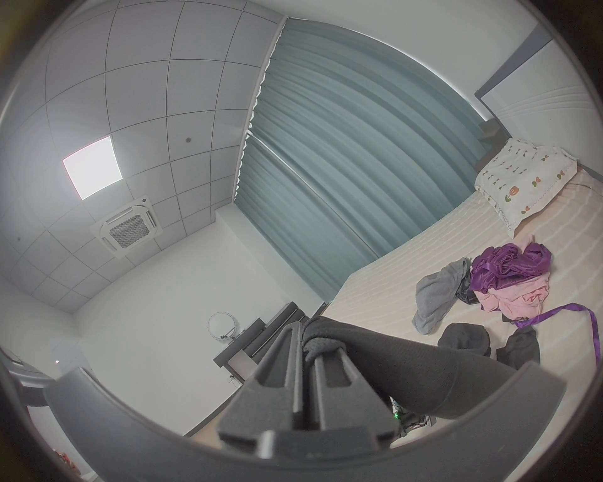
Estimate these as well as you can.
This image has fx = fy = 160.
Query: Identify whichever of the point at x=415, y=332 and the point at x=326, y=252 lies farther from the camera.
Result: point at x=326, y=252
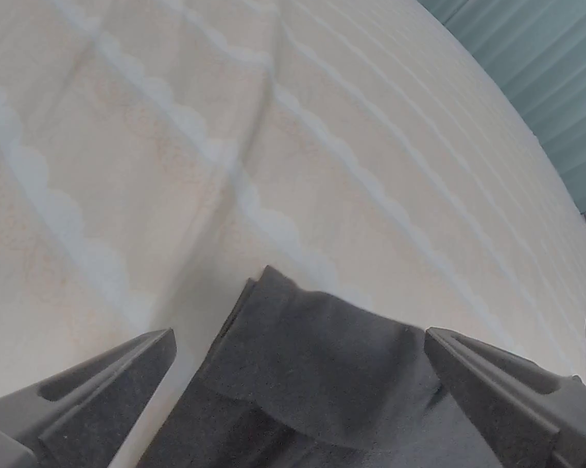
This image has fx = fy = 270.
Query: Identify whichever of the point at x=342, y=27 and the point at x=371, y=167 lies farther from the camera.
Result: point at x=342, y=27
